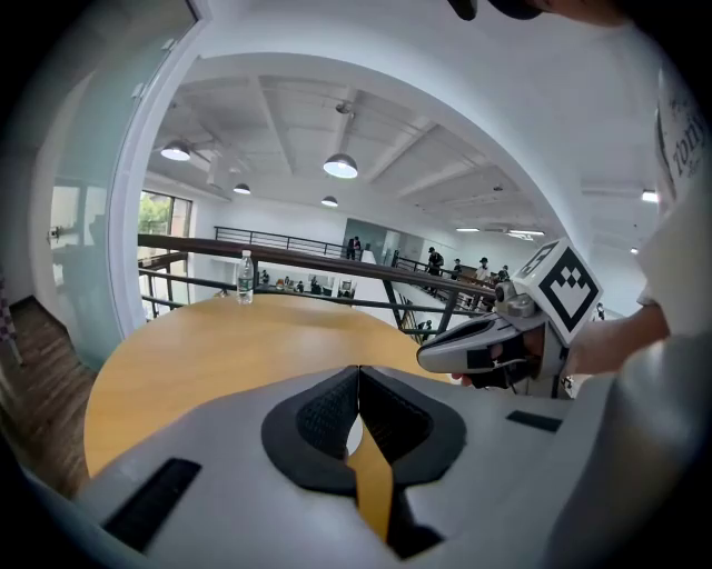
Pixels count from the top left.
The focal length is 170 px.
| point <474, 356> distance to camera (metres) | 0.12 |
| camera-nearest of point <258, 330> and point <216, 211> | point <258, 330> |
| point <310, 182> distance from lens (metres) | 5.56 |
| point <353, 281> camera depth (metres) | 5.61 |
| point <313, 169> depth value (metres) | 5.13 |
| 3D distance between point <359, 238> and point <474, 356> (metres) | 6.45 |
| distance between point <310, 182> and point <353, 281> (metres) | 4.00 |
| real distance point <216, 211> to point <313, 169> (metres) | 3.98 |
